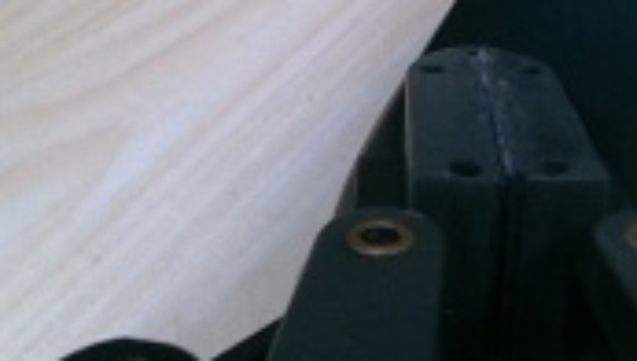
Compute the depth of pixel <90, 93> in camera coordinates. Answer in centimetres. About 21.3cm
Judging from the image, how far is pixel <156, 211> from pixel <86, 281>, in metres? About 0.022m
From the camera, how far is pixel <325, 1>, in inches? About 8.9in
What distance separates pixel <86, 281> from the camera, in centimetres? About 19.0cm
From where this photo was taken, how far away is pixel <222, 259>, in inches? About 7.5in
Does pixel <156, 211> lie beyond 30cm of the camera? No
